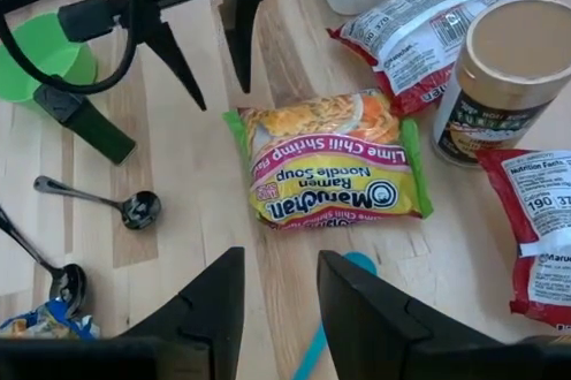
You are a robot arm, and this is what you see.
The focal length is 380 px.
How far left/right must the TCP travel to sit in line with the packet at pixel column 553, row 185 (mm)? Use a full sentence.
Relative to the jaws, the side-to-side position of the packet at pixel column 553, row 185 is 172 millimetres to the right.
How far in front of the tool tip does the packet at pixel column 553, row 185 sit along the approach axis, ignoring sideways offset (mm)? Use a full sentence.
Along where the gripper points, the separation between its tips and the packet at pixel column 553, row 185 is 116 millimetres.
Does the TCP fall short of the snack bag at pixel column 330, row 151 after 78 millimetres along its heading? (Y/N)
Y
